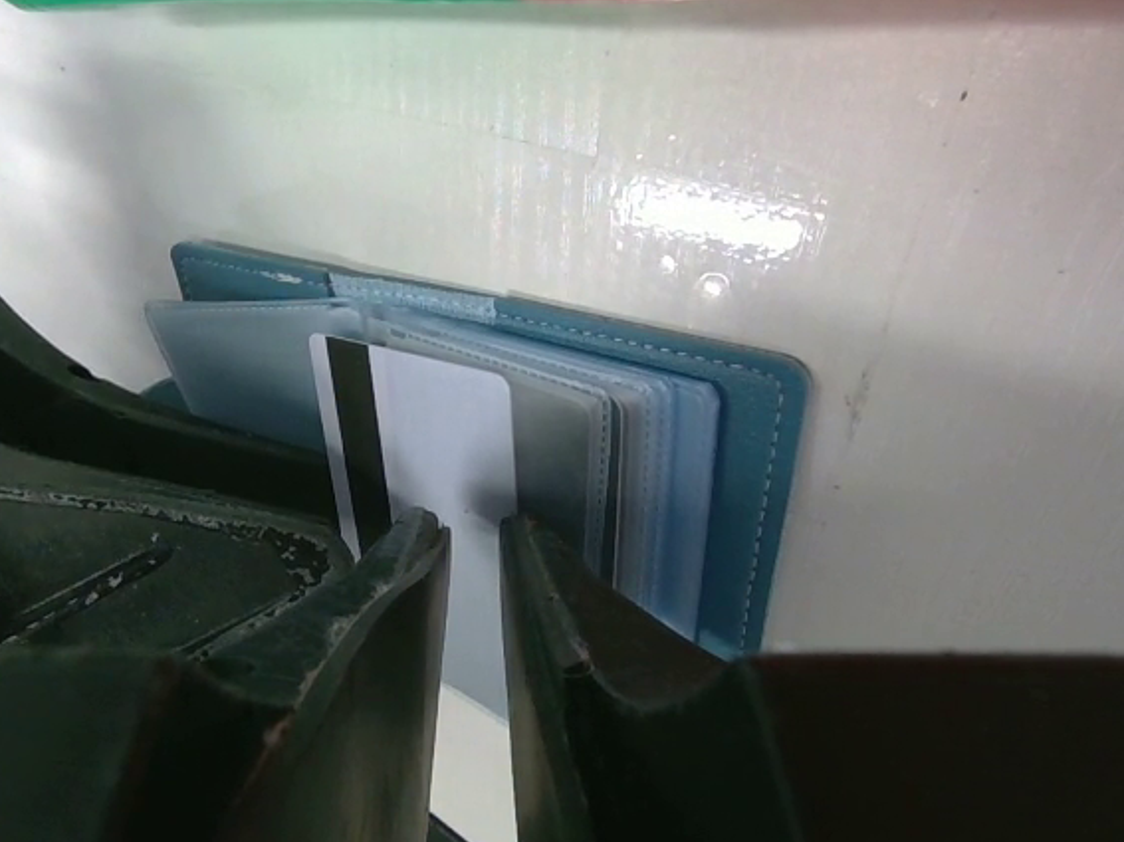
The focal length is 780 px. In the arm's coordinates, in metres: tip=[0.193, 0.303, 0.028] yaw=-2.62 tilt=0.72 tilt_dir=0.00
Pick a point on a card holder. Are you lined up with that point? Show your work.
Card holder: at (764, 387)
Spot straight below the gripper: (499, 504)
Error right in the picture ≈ 0.044 m
Error up in the picture ≈ 0.036 m
Picture right, in the arm's axes = (cos(yaw), sin(yaw)) = (cos(-2.62), sin(-2.62)) = (-0.867, -0.498)
Picture up, in the arm's axes = (-sin(yaw), cos(yaw)) = (0.498, -0.867)
Move = error right × picture right + error up × picture up = 0.044 × (-0.867, -0.498) + 0.036 × (0.498, -0.867) = (-0.020, -0.053) m
Target = tip + move = (0.193, 0.303) + (-0.020, -0.053) = (0.173, 0.250) m
Distance to move = √((-0.020)² + (-0.053)²) = 0.057 m
Lined up (within 0.02 m)? 0.057 ≥ 0.02, so no
